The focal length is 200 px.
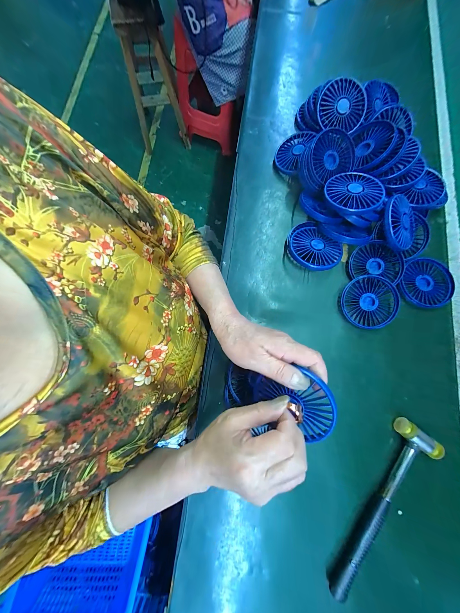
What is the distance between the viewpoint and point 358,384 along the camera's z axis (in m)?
0.321

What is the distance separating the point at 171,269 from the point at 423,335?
42.3cm

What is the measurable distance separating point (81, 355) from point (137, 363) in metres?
0.053

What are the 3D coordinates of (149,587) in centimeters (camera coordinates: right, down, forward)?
(-24.0, 83.9, 59.4)

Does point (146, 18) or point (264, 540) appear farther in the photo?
point (146, 18)

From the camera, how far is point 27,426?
142 mm

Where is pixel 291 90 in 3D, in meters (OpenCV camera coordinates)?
(0.136, -0.481, 0.443)

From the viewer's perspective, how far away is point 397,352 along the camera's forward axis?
1.102 ft

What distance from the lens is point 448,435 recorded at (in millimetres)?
303

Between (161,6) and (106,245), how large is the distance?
1125mm

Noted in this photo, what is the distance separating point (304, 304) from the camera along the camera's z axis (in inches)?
13.72

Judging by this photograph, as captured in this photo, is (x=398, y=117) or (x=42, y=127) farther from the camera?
(x=398, y=117)

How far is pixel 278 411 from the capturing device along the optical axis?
0.194 m

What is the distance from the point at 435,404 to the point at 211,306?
0.388 meters

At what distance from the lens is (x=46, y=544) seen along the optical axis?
7.30 inches

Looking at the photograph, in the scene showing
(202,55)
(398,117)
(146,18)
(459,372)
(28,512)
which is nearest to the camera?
(28,512)

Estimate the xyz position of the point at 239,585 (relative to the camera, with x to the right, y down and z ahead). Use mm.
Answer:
(12, 367, 263)

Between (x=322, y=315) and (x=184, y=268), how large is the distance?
0.802 ft

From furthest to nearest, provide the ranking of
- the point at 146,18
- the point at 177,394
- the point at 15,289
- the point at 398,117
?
1. the point at 146,18
2. the point at 398,117
3. the point at 177,394
4. the point at 15,289

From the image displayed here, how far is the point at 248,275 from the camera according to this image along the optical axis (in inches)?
14.08

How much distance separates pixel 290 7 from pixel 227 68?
1.488 feet

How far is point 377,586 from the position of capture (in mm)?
268

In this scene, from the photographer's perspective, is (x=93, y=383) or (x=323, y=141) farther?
(x=323, y=141)
